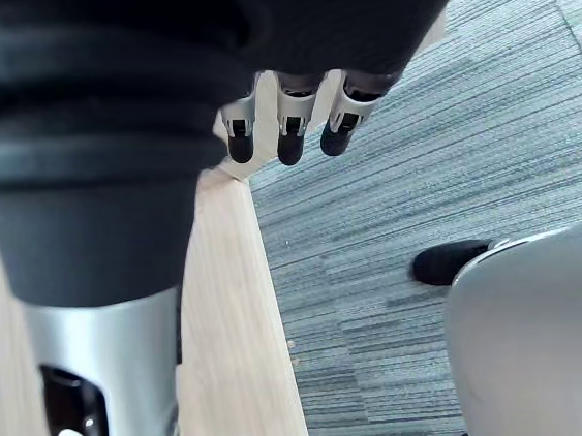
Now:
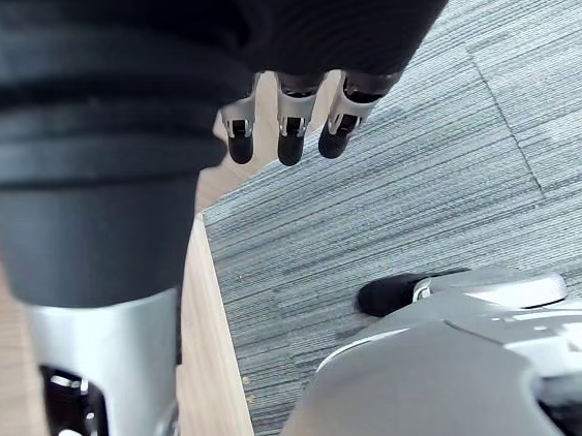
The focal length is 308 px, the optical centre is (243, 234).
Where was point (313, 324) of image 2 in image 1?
[363, 291]
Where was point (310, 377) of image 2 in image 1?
[358, 343]
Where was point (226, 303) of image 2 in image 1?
[272, 268]
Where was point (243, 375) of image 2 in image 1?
[288, 339]
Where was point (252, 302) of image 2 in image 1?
[299, 268]
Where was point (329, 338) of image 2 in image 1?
[379, 305]
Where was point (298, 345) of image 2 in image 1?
[345, 312]
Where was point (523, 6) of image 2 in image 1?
out of view
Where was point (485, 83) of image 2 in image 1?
[569, 29]
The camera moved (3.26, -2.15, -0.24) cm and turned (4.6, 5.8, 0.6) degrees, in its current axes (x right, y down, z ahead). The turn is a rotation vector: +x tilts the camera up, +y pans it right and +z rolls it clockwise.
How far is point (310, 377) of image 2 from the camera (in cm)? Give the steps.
In image 1: (358, 343)
Lens distortion: small
With the camera's turn undone = (358, 343) rotated by (-4.6, -5.8, -0.6) degrees = (328, 367)
Shift in x = 328 − 310 = 18 px
Pixels from centre = 328 − 243 = 85 px
Depth = (focal length × move right − pixels from centre × move ahead) ÷ shift = (308 × 3.26 − 85 × (-0.24)) ÷ 18 = (1004.08 − (-20.4)) ÷ 18 = 1024.48 ÷ 18 = 56.9 cm
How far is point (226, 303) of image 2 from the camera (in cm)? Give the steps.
In image 1: (272, 268)
Lens distortion: small
With the camera's turn undone = (272, 268) rotated by (-4.6, -5.8, -0.6) degrees = (241, 293)
Shift in x = 241 − 226 = 15 px
Pixels from centre = 241 − 243 = -2 px
Depth = (focal length × move right − pixels from centre × move ahead) ÷ shift = (308 × 3.26 − (-2) × (-0.24)) ÷ 15 = (1004.08 − 0.48) ÷ 15 = 1003.6 ÷ 15 = 66.9 cm
